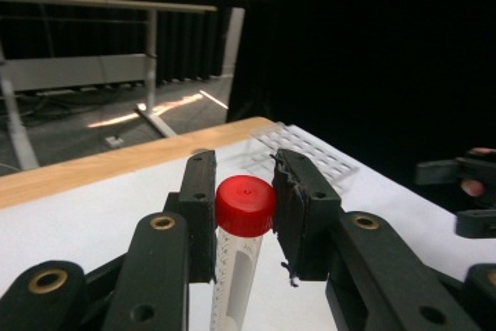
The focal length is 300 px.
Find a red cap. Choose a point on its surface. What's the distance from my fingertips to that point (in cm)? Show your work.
Where the fingertips would meet: pixel (243, 185), depth ≈ 11.4 cm
Red cap: pixel (244, 195), depth ≈ 9.5 cm
Forward = object depth - fingertip depth = 9.5 - 11.4 = -1.9 cm
Right of the fingertips ≈ -0.1 cm
Down from the fingertips ≈ 0.2 cm
Total distance = sqrt(forward^2 + right^2 + down^2) = sqrt((-1.9)^2 + (-0.1)^2 + 0.2^2) = 1.9 cm
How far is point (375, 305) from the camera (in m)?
0.052
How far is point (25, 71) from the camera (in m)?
1.458
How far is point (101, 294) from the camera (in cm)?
6.4
